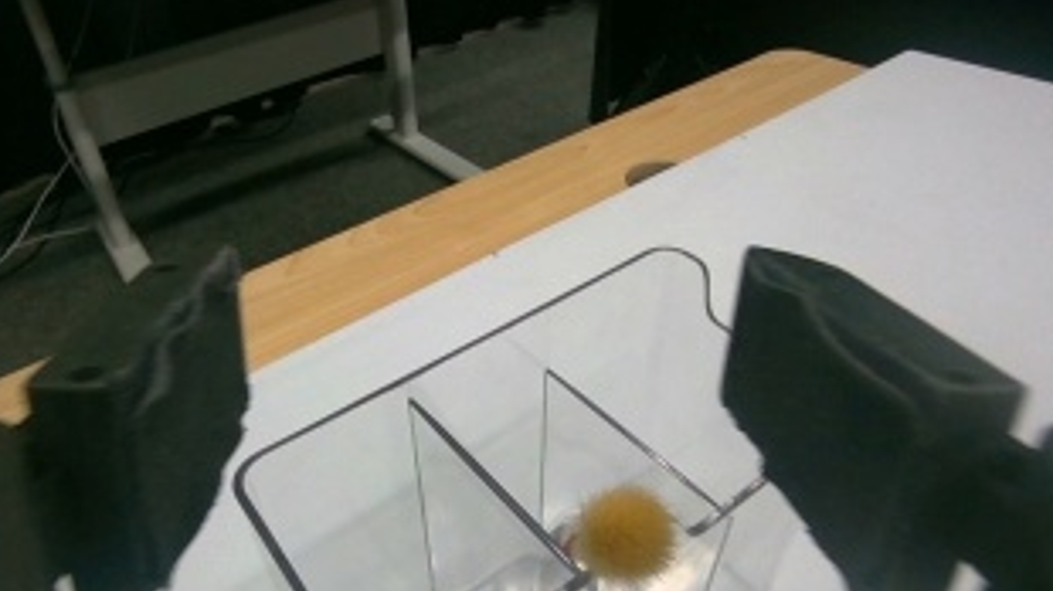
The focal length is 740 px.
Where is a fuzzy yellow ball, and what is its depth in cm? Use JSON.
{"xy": [623, 531], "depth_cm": 8.9}
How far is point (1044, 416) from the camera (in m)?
0.274
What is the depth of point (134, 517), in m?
0.074
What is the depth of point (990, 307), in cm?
32.2
